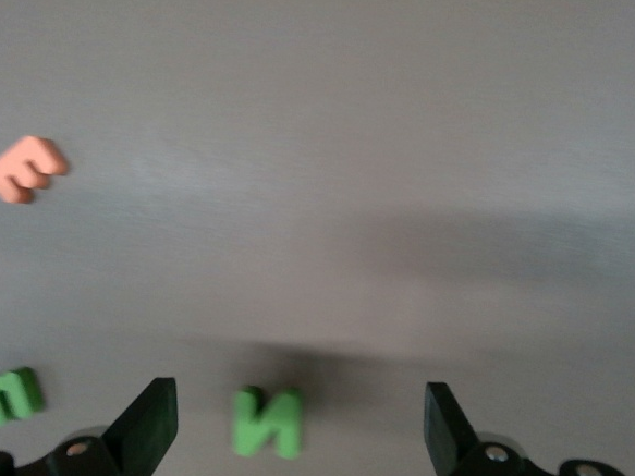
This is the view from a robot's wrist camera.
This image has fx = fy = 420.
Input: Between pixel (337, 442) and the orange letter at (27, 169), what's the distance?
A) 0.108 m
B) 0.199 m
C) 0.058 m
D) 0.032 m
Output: B
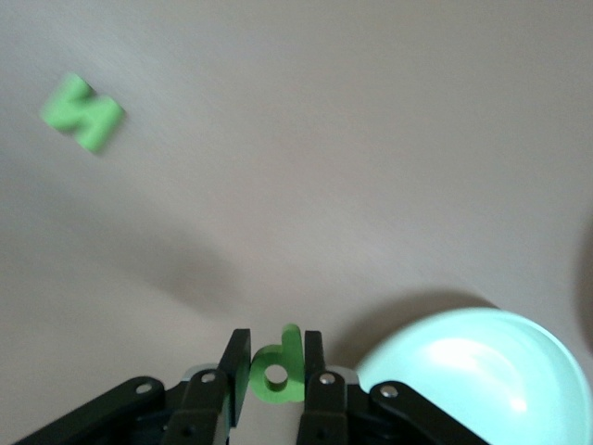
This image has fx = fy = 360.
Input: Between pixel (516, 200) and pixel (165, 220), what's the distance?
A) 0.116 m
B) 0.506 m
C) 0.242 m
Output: C
